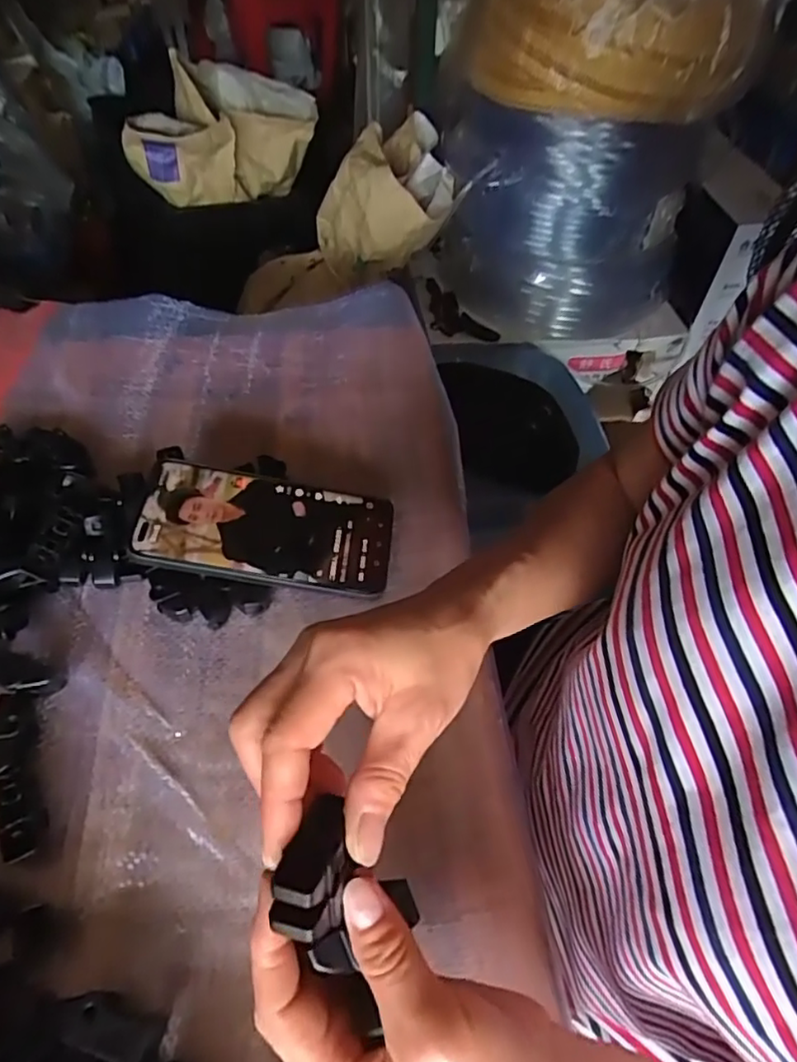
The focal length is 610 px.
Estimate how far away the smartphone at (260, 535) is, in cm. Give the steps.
Edge pixels: (141, 508), (391, 551)
Real span across the view ~ 16.9 cm
Apparent span = sqrt((391 - 141)**2 + (551 - 508)**2) = 254 px
Depth = focal length * real span / apparent span = 610 * 16.9 / 254 = 40.6 cm
